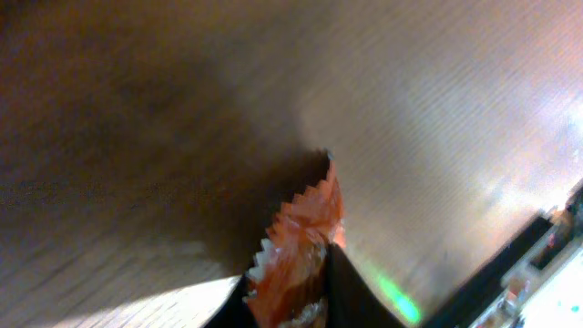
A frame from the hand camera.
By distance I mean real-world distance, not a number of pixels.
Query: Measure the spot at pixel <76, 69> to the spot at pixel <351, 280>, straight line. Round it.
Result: Best guess: 7 centimeters.
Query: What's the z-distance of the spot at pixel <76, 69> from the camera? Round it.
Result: Close to 5 centimeters.
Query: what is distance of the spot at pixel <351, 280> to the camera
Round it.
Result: Its depth is about 7 centimeters.
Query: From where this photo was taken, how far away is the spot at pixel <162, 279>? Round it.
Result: I'd estimate 8 centimeters.
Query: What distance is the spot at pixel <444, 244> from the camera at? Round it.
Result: The depth is 20 centimeters.
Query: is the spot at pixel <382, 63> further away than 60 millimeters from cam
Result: Yes.
